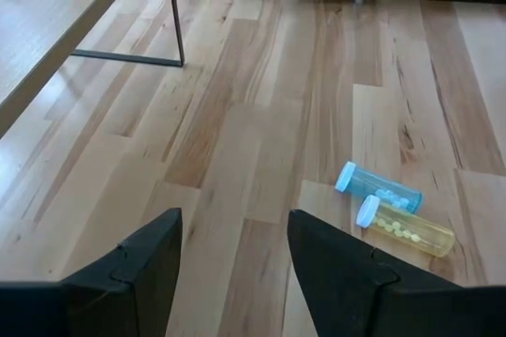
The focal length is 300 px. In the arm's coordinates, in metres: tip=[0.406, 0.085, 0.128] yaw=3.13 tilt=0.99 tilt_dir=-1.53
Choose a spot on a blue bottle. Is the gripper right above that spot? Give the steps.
Blue bottle: at (379, 195)
Spot straight below the gripper: (241, 309)
Error right in the picture ≈ 0.115 m
Error up in the picture ≈ 0.081 m
Picture right, in the arm's axes = (cos(yaw), sin(yaw)) = (cos(3.13), sin(3.13)) = (-1.000, 0.012)
Picture up, in the arm's axes = (-sin(yaw), cos(yaw)) = (-0.012, -1.000)
Move = error right × picture right + error up × picture up = 0.115 × (-1.000, 0.012) + 0.081 × (-0.012, -1.000) = (-0.116, -0.080) m
New position = tip + move = (0.406, 0.085) + (-0.116, -0.080) = (0.290, 0.005) m
Length of the move = √((-0.116)² + (-0.080)²) = 0.141 m
Lined up (within 0.02 m)? 0.141 ≥ 0.02, so no
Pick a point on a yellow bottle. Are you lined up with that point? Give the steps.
Yellow bottle: at (407, 231)
Spot straight below the gripper: (241, 309)
Error right in the picture ≈ 0.133 m
Error up in the picture ≈ 0.055 m
Picture right, in the arm's axes = (cos(yaw), sin(yaw)) = (cos(3.13), sin(3.13)) = (-1.000, 0.012)
Picture up, in the arm's axes = (-sin(yaw), cos(yaw)) = (-0.012, -1.000)
Move = error right × picture right + error up × picture up = 0.133 × (-1.000, 0.012) + 0.055 × (-0.012, -1.000) = (-0.134, -0.053) m
New position = tip + move = (0.406, 0.085) + (-0.134, -0.053) = (0.272, 0.032) m
Length of the move = √((-0.134)² + (-0.053)²) = 0.144 m
Lined up (within 0.02 m)? 0.144 ≥ 0.02, so no
